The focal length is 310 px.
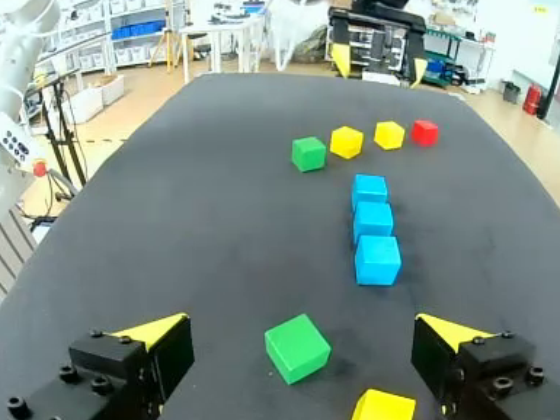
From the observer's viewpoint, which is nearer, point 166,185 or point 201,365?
point 201,365

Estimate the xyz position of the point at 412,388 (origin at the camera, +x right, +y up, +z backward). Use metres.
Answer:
(0.086, -0.122, -0.168)

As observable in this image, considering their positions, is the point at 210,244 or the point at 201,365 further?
the point at 210,244

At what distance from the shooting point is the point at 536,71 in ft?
10.144

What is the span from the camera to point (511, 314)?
203 millimetres

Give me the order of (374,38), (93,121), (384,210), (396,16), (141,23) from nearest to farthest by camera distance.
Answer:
(384,210) < (396,16) < (374,38) < (93,121) < (141,23)

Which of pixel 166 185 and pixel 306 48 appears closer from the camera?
pixel 166 185

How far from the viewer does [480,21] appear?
129.07 inches

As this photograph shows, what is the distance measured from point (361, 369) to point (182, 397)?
0.122 meters

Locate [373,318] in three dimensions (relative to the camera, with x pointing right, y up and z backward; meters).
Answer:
(0.069, -0.083, -0.215)

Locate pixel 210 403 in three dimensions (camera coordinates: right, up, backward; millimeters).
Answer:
(-48, -123, -165)

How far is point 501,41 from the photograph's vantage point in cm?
335.2

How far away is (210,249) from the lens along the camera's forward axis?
27.0 centimetres

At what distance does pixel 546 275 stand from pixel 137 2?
4966 millimetres

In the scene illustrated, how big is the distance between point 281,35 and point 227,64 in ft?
2.805

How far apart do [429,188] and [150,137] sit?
16.10 inches

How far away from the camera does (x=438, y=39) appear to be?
3.448m

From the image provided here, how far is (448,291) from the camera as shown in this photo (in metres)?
0.230

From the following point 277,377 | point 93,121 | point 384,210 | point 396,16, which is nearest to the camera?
point 277,377

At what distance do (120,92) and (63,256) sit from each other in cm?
329.9

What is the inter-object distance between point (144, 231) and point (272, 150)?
0.202m

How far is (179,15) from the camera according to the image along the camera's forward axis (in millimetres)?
3563

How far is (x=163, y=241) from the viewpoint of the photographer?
275 mm
